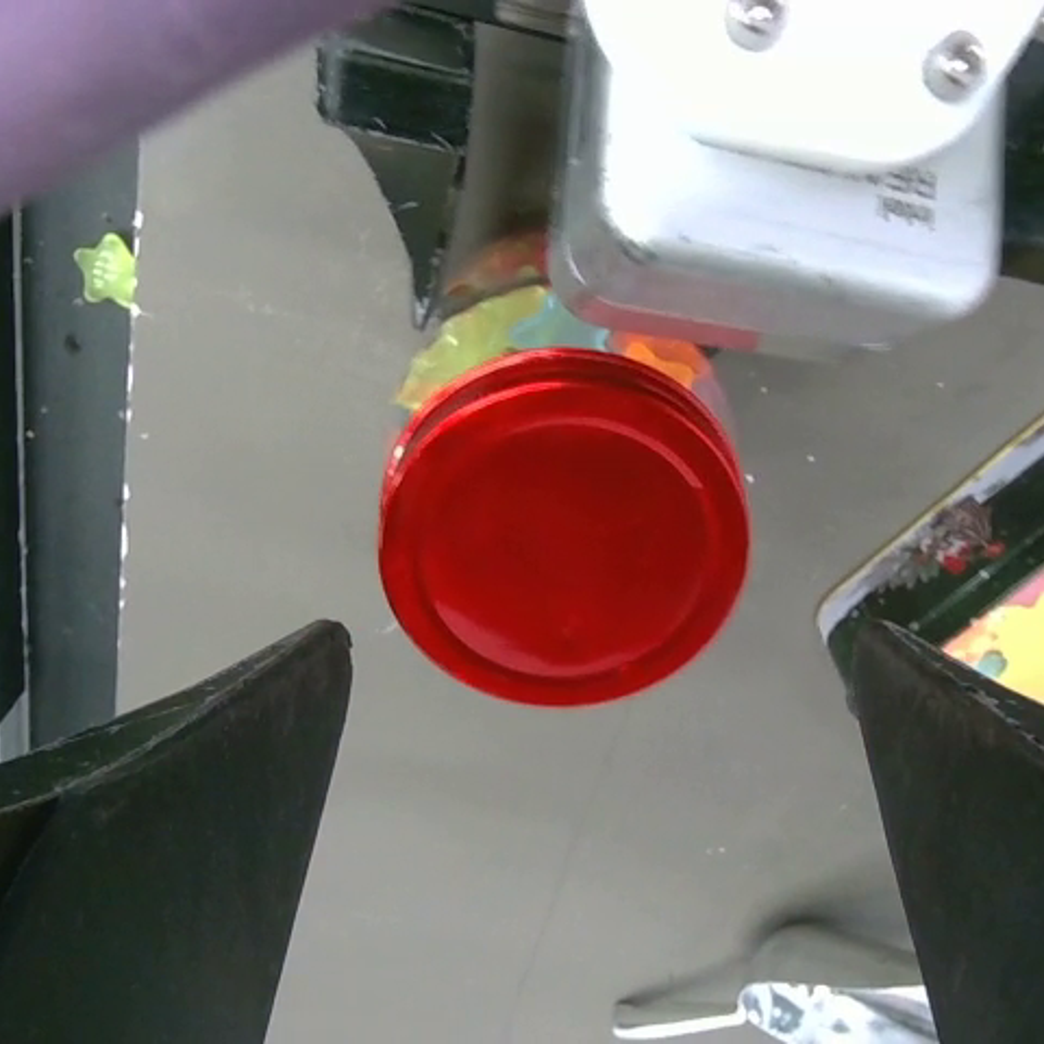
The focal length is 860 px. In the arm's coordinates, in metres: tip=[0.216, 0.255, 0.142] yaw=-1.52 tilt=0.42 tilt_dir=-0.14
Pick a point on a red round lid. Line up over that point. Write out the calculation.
Red round lid: at (566, 512)
Going straight down, the gripper lands at: (598, 631)
Offset right in the image ≈ -0.006 m
Offset up in the image ≈ 0.023 m
Image right, in the arm's axes = (cos(yaw), sin(yaw)) = (cos(-1.52), sin(-1.52)) = (0.051, -0.999)
Image up, in the arm's axes = (-sin(yaw), cos(yaw)) = (0.999, 0.051)
Move = offset right × image right + offset up × image up = -0.006 × (0.051, -0.999) + 0.023 × (0.999, 0.051) = (0.023, 0.007) m
Target = tip + move = (0.216, 0.255) + (0.023, 0.007) = (0.239, 0.262) m
Distance to move = √(0.023² + 0.007²) = 0.024 m
Lined up before the move (within 0.02 m)? 0.024 ≥ 0.02, so no
